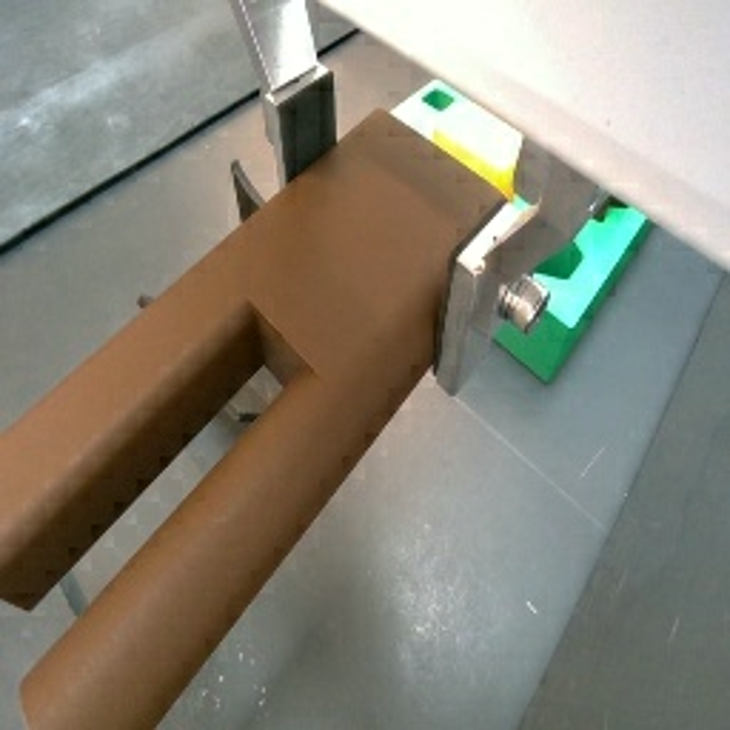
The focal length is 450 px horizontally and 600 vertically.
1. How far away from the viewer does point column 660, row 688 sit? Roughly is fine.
20cm.
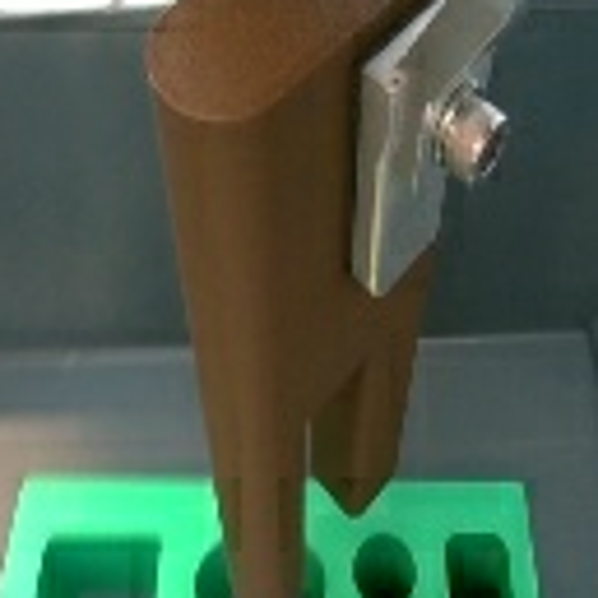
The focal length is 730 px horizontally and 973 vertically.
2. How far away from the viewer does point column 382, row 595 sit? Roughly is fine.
34cm.
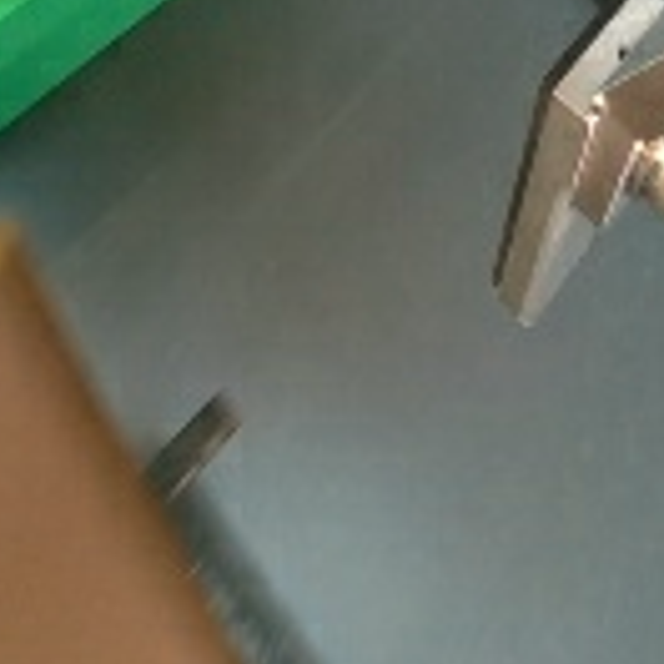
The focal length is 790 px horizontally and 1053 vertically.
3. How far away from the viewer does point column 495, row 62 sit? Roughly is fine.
28cm.
